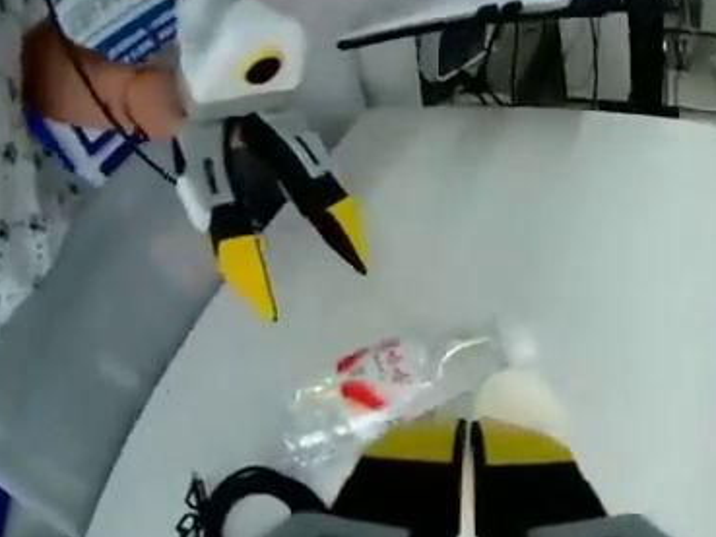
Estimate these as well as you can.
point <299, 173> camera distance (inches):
10.4
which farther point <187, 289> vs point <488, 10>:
point <187, 289>
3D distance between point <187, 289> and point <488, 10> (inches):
17.8
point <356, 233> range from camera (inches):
10.4
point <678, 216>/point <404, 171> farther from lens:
point <404, 171>
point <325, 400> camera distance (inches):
9.0
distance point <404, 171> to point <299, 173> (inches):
7.6
